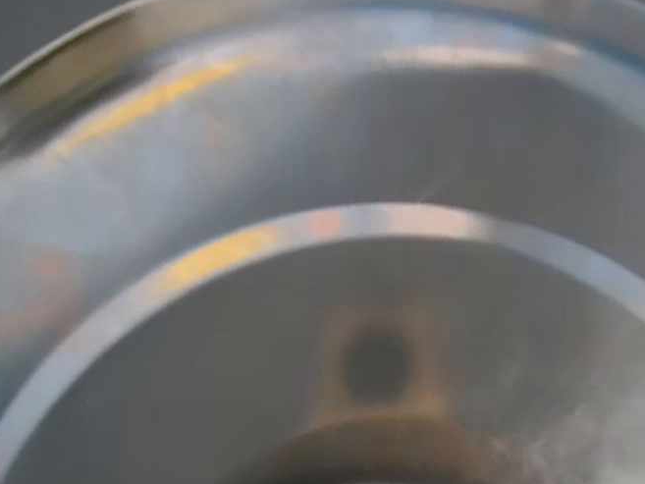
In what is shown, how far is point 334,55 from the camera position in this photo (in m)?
0.114

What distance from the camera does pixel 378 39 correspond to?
114 millimetres

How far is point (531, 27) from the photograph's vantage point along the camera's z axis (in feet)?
0.374

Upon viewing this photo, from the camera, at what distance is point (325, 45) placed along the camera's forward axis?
114 millimetres
